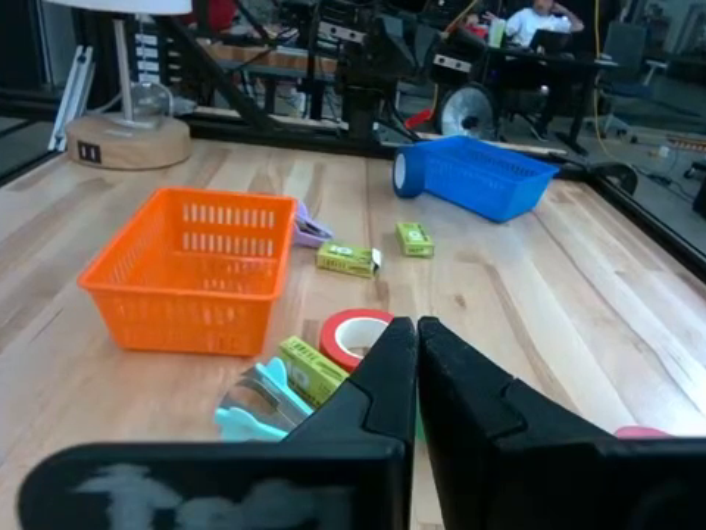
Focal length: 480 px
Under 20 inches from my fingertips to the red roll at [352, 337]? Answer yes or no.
Yes

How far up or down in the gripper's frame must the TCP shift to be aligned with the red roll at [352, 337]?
4.2 inches down

